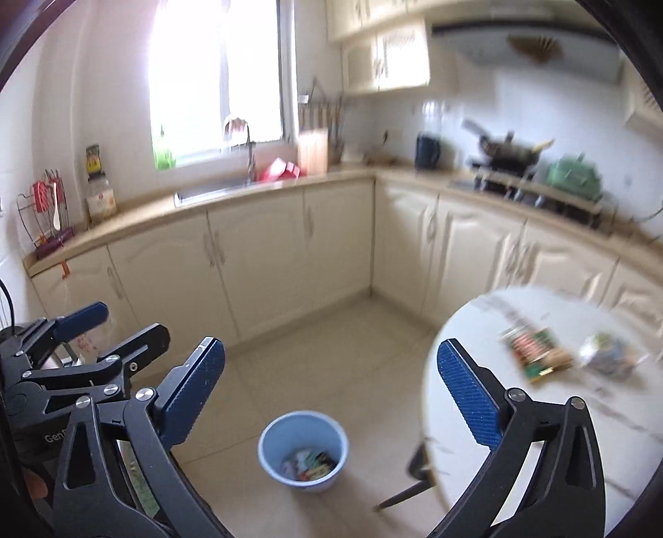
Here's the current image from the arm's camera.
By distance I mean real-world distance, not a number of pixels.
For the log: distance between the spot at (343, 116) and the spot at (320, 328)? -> 1541 mm
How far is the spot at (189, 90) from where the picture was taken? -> 1153 mm
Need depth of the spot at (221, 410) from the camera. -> 947 mm
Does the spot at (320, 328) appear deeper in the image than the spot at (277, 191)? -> yes
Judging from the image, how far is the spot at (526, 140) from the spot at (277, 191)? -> 1373 mm
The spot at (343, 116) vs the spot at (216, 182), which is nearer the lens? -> the spot at (216, 182)
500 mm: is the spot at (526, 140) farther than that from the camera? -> yes
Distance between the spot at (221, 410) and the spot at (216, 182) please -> 1222 mm
